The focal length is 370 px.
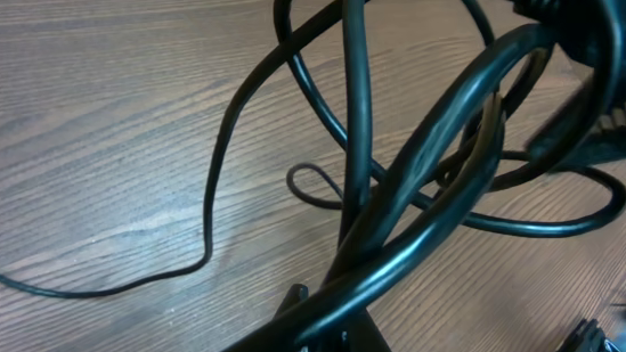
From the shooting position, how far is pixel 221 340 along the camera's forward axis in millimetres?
332

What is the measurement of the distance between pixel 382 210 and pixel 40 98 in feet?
1.22

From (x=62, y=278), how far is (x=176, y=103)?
0.19m

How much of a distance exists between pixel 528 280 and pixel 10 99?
2.083 ft

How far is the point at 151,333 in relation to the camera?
0.31 meters

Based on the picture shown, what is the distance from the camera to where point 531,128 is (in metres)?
0.64

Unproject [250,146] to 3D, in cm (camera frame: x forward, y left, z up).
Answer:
(40.5, 6.7, 3.2)

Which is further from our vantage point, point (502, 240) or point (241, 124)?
point (502, 240)

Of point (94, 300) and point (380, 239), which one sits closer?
point (380, 239)

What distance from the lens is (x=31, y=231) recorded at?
0.30 metres

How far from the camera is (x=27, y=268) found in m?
0.29

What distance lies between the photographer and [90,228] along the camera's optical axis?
31.9cm

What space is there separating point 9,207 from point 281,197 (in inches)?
8.96

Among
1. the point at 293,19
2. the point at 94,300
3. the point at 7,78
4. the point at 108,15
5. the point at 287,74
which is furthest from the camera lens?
the point at 293,19

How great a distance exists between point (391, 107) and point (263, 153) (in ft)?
0.67

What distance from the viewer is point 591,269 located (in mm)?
581

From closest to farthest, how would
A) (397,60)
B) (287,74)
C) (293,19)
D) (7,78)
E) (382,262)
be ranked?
(382,262) < (7,78) < (287,74) < (293,19) < (397,60)

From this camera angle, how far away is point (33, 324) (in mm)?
284

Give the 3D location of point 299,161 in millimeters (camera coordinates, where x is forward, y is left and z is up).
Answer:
(424, 15, 17)

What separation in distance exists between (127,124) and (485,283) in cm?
46.3

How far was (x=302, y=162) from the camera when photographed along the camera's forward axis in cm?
42.4

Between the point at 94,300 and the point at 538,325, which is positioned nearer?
the point at 94,300

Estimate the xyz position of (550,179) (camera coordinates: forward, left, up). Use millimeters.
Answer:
(614, -408, -6)
